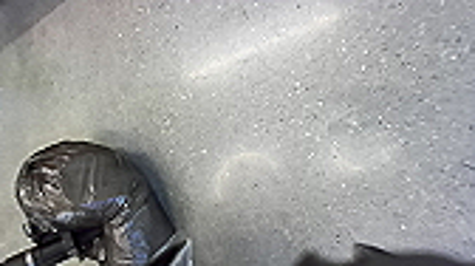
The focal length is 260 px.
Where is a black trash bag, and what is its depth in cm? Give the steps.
Pixel: (86, 191)
Edge pixels: (83, 230), (121, 154)
Apparent size = sqrt((121 - 83)^2 + (230 - 154)^2) = 85 px
Physical size ≈ 16.8 cm
Depth = focal length * physical size / apparent size = 260 * 16.8 / 85 = 51.4 cm
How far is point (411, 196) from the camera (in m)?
0.387
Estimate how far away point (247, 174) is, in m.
0.501
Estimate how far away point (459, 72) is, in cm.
35.2
